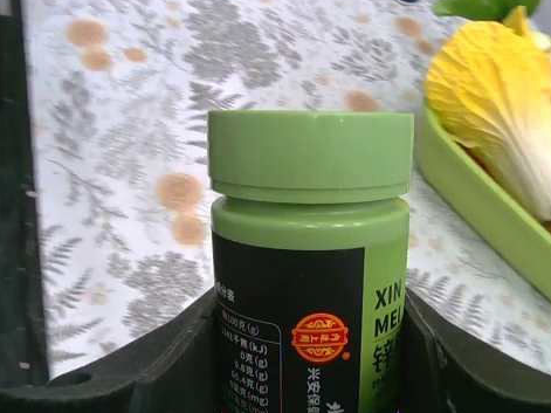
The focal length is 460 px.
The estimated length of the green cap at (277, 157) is 44 millimetres.
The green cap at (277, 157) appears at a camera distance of 90 millimetres.
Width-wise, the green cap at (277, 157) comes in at 18 millimetres.
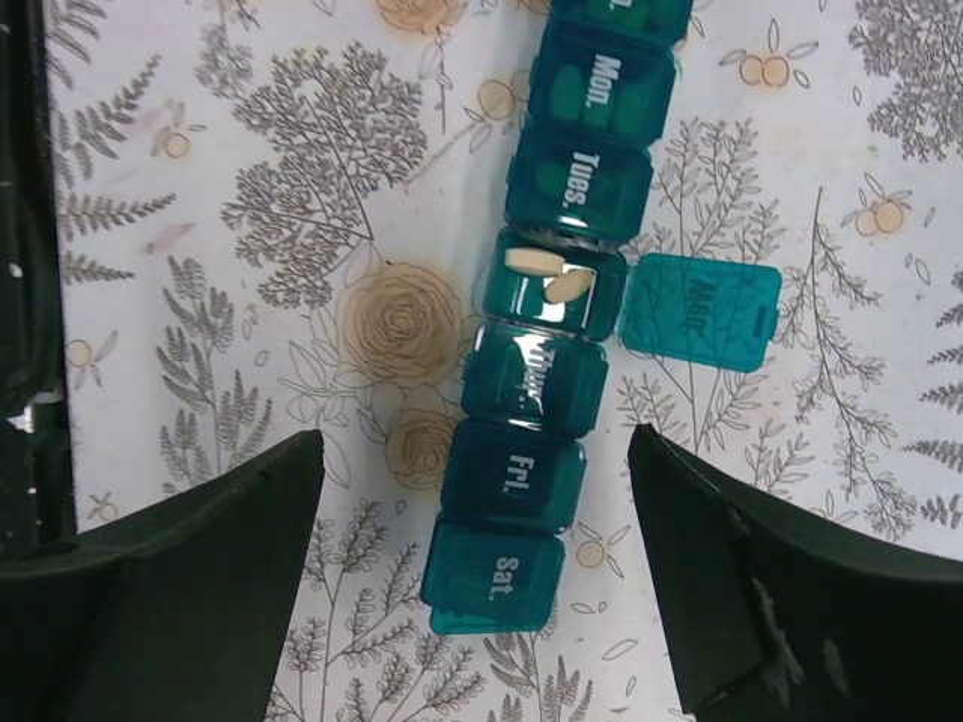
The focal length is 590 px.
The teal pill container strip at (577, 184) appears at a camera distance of 167 millimetres.
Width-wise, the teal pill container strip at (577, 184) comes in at 39 millimetres.
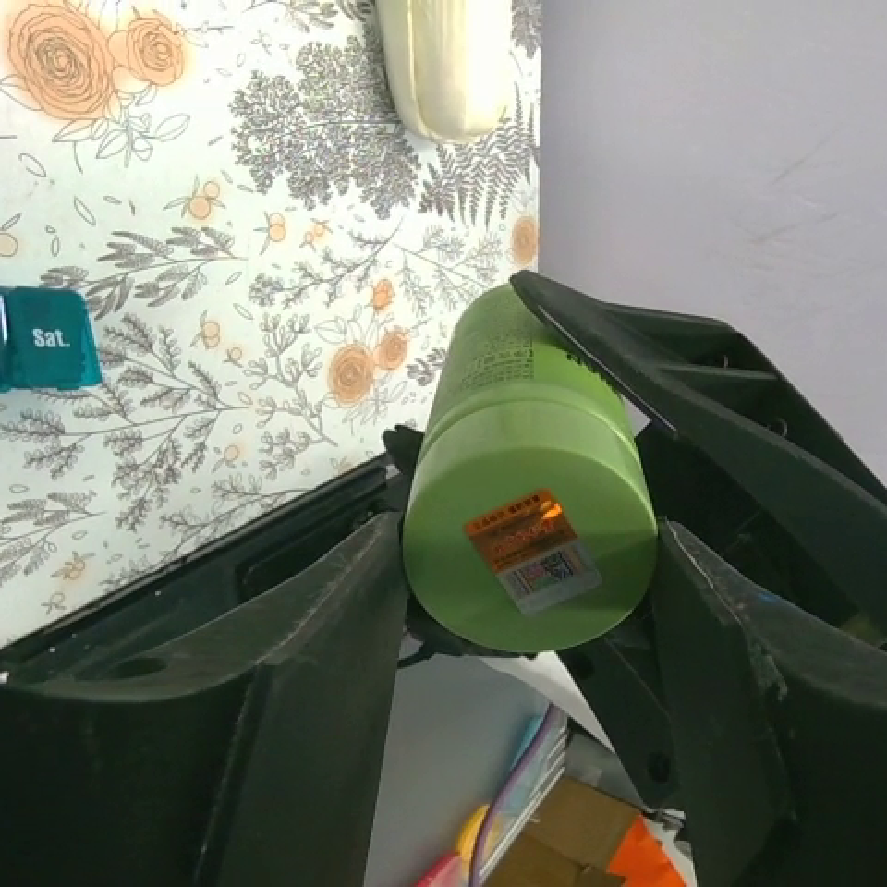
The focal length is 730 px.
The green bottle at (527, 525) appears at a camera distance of 135 millimetres.
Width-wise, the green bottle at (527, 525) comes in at 45 millimetres.
